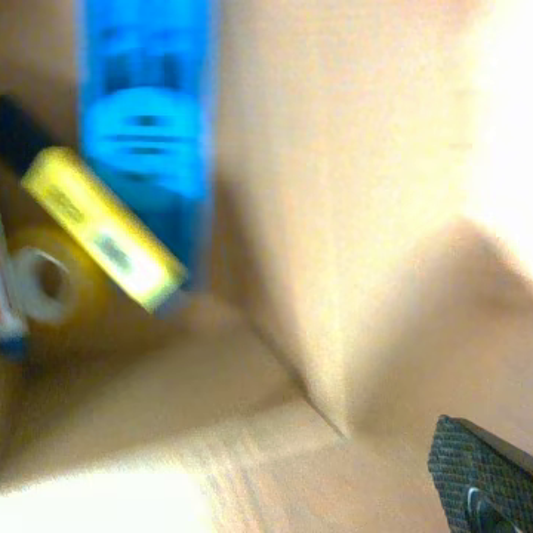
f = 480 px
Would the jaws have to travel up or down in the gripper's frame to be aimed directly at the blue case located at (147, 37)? Up.
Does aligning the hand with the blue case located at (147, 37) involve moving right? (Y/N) N
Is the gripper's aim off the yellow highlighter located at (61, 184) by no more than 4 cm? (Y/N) N
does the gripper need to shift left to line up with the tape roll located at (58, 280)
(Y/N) Y
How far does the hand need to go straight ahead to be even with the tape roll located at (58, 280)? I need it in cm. Approximately 13.4 cm.
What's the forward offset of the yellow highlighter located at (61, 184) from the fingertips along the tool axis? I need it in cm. Approx. 13.1 cm.
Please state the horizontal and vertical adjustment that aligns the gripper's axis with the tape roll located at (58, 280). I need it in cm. 7.2 cm to the left and 3.1 cm down.
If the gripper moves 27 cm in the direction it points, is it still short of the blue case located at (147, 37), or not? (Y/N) N
